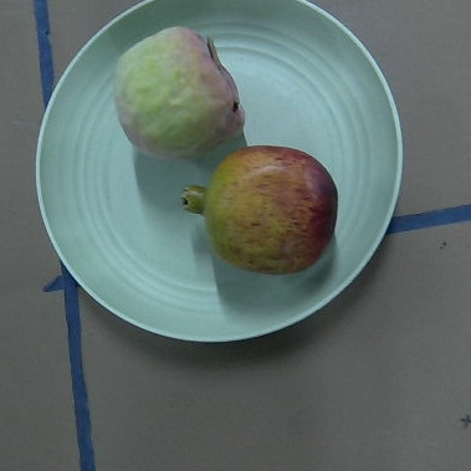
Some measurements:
**Estimate the pale green fruit @ (177, 96)'s real width, not how big it looks in the image. [cm] Tell me briefly.**
Looks like 6.6 centimetres.

**the depth at the pale green fruit @ (177, 96) (cm)? Answer in a sentence.**
It's 30.3 centimetres away.

